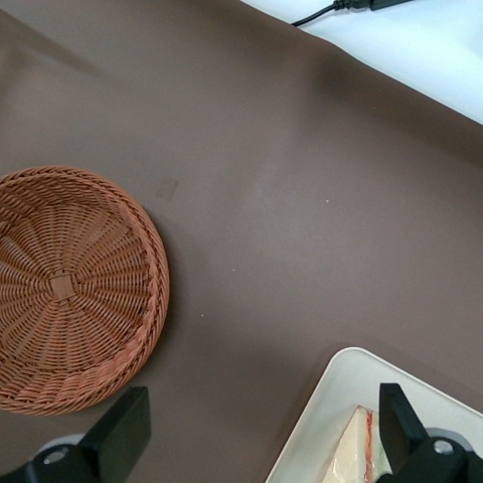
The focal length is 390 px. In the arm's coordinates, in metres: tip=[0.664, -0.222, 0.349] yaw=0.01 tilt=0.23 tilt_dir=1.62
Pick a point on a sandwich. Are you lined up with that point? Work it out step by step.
Sandwich: pixel (353, 458)
Where the gripper would land: (283, 303)
Gap right in the image ≈ 0.087 m
Gap up in the image ≈ -0.196 m
Image right, in the arm's axes = (cos(yaw), sin(yaw)) = (cos(0.01), sin(0.01)) = (1.000, 0.010)
Image up, in the arm's axes = (-sin(yaw), cos(yaw)) = (-0.010, 1.000)
Move = gap right * image right + gap up * image up = 0.087 * (1.000, 0.010) + (-0.196) * (-0.010, 1.000) = (0.089, -0.195) m
New position = tip + move = (0.664, -0.222) + (0.089, -0.195) = (0.753, -0.417) m
Length of the move = sqrt(0.089^2 + (-0.195)^2) = 0.214 m
Lined up (within 0.02 m)? 0.214 >= 0.02, so no
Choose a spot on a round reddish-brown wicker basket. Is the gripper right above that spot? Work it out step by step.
Round reddish-brown wicker basket: pixel (56, 287)
Where the gripper would land: (283, 303)
Gap right in the image ≈ -0.293 m
Gap up in the image ≈ 0.024 m
Image right, in the arm's axes = (cos(yaw), sin(yaw)) = (cos(0.01), sin(0.01)) = (1.000, 0.010)
Image up, in the arm's axes = (-sin(yaw), cos(yaw)) = (-0.010, 1.000)
Move = gap right * image right + gap up * image up = -0.293 * (1.000, 0.010) + 0.024 * (-0.010, 1.000) = (-0.293, 0.021) m
New position = tip + move = (0.664, -0.222) + (-0.293, 0.021) = (0.371, -0.201) m
Length of the move = sqrt((-0.293)^2 + 0.021^2) = 0.294 m
Lined up (within 0.02 m)? 0.294 >= 0.02, so no
